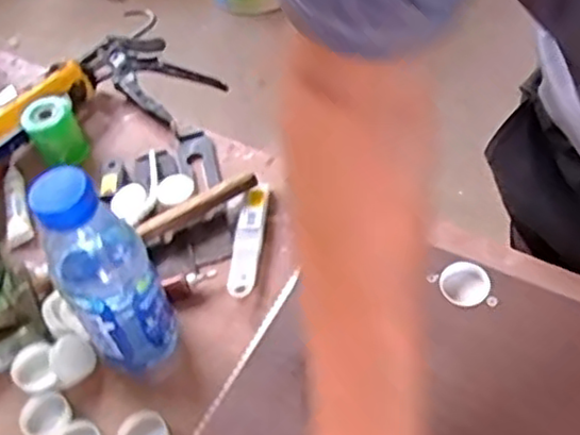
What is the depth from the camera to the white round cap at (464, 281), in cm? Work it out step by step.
Edges: (437, 284), (491, 284)
Actual span across the view ~ 4.1 cm
Apparent span = 491 - 437 = 54 px
Focal length ~ 720 px
Depth = focal length * actual span / apparent span = 720 * 4.1 / 54 = 54.7 cm
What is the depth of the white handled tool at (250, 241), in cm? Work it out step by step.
Edges: (258, 183), (241, 299)
Actual span across the view ~ 10.9 cm
Apparent span = sqrt((258 - 241)**2 + (299 - 183)**2) = 117 px
Depth = focal length * actual span / apparent span = 720 * 10.9 / 117 = 67.1 cm
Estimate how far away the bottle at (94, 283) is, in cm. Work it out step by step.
Edges: (39, 174), (164, 364)
Actual span across the view ~ 17.1 cm
Apparent span = sqrt((164 - 39)**2 + (364 - 174)**2) = 227 px
Depth = focal length * actual span / apparent span = 720 * 17.1 / 227 = 54.2 cm
